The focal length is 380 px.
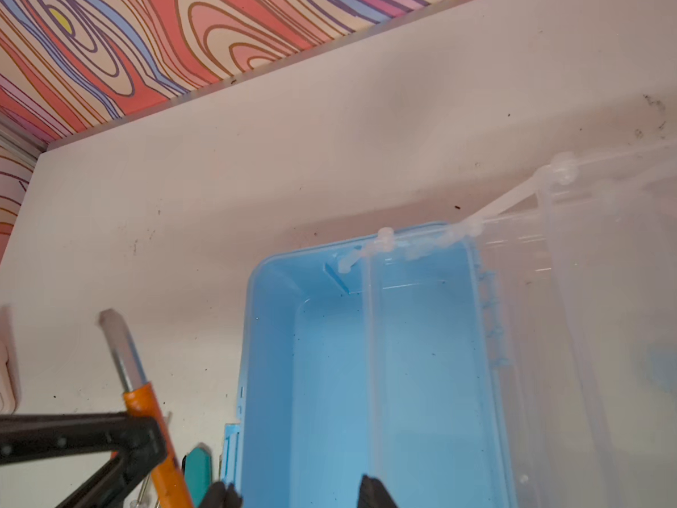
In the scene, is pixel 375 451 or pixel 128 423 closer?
pixel 128 423

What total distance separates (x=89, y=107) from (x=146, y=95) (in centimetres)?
11.2

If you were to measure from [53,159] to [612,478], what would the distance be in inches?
31.45

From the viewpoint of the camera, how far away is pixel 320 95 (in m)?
0.438

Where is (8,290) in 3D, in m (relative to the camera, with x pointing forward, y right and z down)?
(0.512, -0.497, 0.051)

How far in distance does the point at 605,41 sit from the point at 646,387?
253mm

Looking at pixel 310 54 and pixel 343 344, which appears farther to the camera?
pixel 310 54

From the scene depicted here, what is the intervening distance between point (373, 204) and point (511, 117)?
0.128m

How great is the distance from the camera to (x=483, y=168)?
33.6cm

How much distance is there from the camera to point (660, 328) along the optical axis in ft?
0.835

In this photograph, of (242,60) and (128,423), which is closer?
(128,423)

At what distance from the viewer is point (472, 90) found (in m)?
0.370

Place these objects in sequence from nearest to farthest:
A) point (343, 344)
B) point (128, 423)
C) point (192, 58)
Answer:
point (128, 423) < point (343, 344) < point (192, 58)

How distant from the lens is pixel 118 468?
0.404ft

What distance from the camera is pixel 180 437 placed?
326 millimetres

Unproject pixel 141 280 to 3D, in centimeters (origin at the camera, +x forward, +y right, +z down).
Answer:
(42.3, -23.4, 3.0)

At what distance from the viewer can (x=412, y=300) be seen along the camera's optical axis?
12.04 inches

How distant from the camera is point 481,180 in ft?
1.090

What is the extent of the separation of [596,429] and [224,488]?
243 millimetres

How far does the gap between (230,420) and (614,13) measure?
1.463 ft

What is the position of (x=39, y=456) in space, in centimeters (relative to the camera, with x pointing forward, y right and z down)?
(10.8, -9.7, 6.1)

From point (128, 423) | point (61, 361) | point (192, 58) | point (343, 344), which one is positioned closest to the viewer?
point (128, 423)

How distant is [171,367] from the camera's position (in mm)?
360
